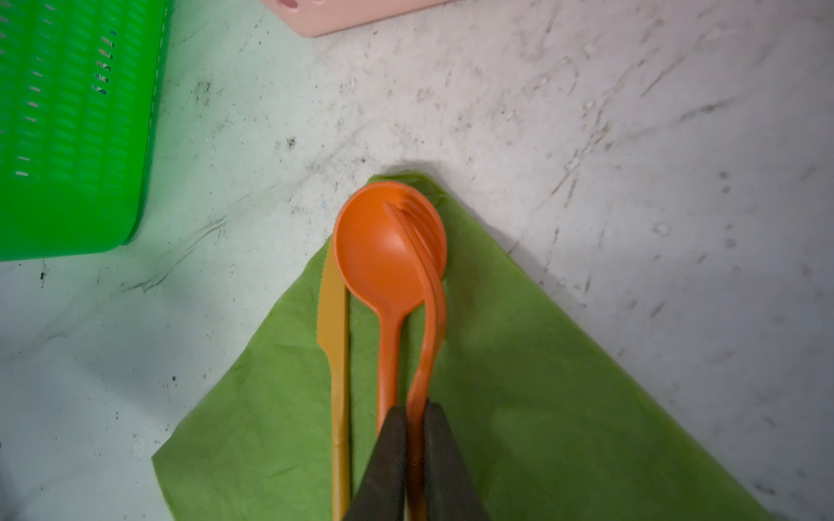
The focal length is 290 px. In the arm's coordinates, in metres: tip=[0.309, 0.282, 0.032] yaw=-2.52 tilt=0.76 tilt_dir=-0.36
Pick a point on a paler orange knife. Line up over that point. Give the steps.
Paler orange knife: pixel (331, 328)
Going straight down, the gripper lands at: (427, 404)
Gap right in the picture ≈ -0.039 m
Gap up in the picture ≈ 0.026 m
Picture right, in the arm's axes = (cos(yaw), sin(yaw)) = (cos(-2.52), sin(-2.52)) = (-0.813, -0.582)
Picture up, in the arm's axes = (-sin(yaw), cos(yaw)) = (0.582, -0.813)
Move = gap right × picture right + gap up × picture up = -0.039 × (-0.813, -0.582) + 0.026 × (0.582, -0.813) = (0.047, 0.002) m
Target = tip + move = (0.309, 0.282) + (0.047, 0.002) = (0.356, 0.284) m
Distance to move = √(0.047² + 0.002²) = 0.047 m
Lined up before moving (within 0.02 m)? 0.047 ≥ 0.02, so no
